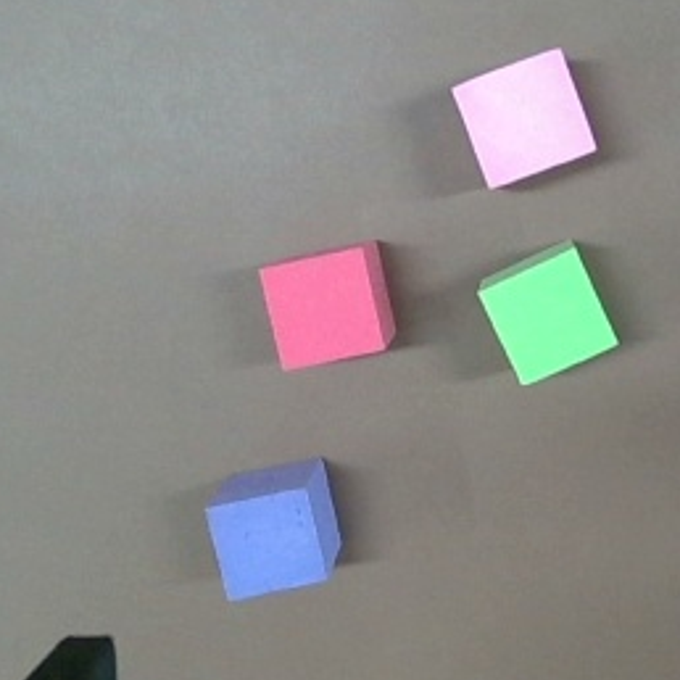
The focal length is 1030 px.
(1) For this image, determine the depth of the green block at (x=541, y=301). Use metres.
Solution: 0.575 metres or so.
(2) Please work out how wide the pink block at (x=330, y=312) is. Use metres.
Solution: 0.067 metres
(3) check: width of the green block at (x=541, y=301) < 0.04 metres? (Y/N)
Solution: N
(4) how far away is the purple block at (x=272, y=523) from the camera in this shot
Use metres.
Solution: 0.598 metres, roughly.
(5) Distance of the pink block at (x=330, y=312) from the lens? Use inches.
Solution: About 22.8 inches.
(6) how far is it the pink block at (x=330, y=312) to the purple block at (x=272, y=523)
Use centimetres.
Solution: Somewhere around 13.0 centimetres.
